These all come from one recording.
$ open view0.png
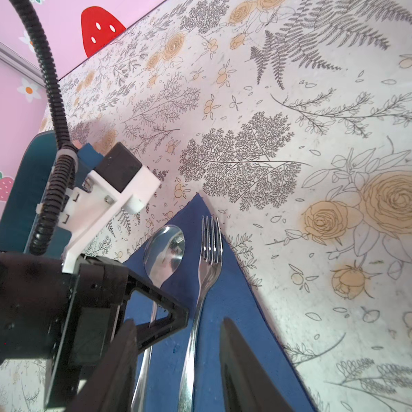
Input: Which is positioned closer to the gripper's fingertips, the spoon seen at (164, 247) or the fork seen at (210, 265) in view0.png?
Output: fork
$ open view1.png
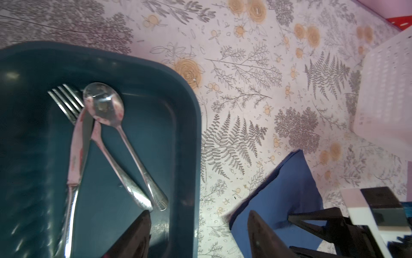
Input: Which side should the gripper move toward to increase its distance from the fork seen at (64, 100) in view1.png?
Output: right
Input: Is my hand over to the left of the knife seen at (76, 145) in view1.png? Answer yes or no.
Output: No.
